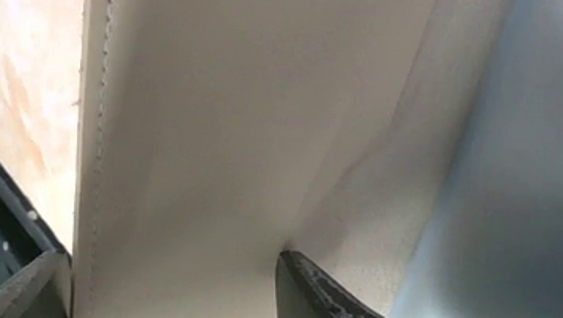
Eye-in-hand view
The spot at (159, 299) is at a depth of 13.6 cm.
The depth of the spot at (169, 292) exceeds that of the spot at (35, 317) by 2.6 cm.
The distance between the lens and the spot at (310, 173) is 13.4 cm.
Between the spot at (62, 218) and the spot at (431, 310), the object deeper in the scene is the spot at (62, 218).
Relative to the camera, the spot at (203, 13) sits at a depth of 10.6 cm.
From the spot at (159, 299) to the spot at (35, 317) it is 3.1 cm.
